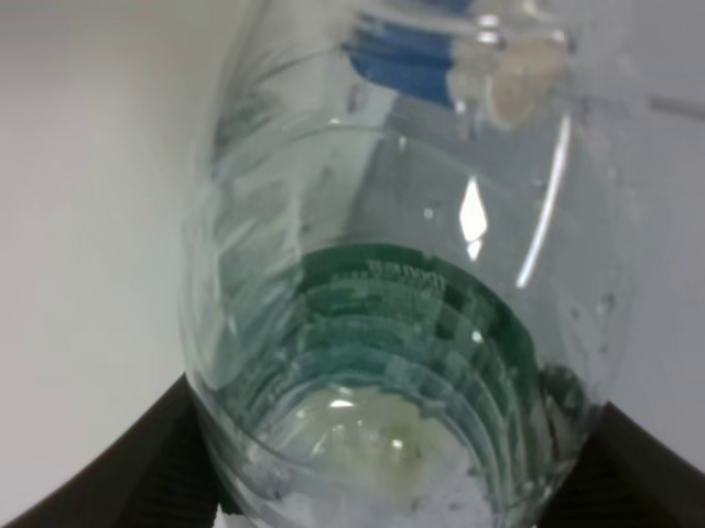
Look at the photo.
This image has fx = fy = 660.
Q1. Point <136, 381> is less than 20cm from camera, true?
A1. No

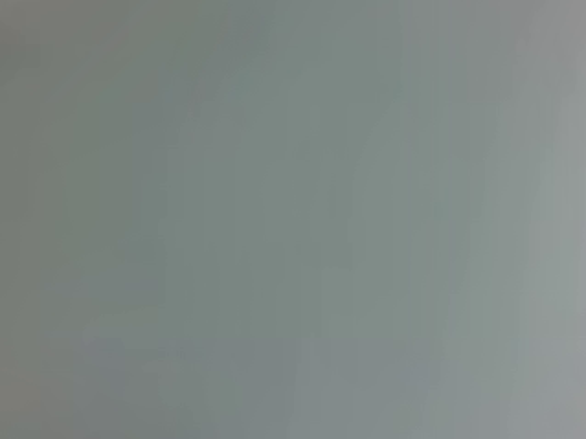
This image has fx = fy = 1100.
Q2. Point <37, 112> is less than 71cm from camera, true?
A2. Yes

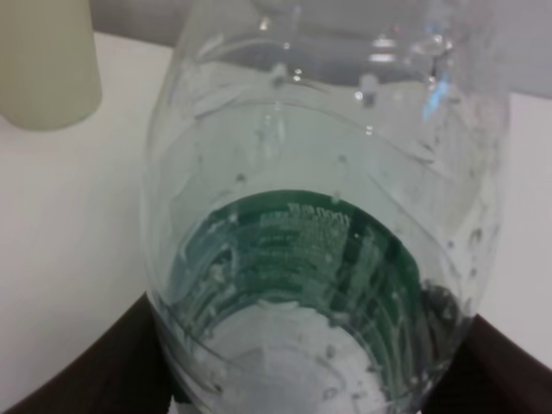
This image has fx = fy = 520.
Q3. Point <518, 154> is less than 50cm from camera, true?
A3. Yes

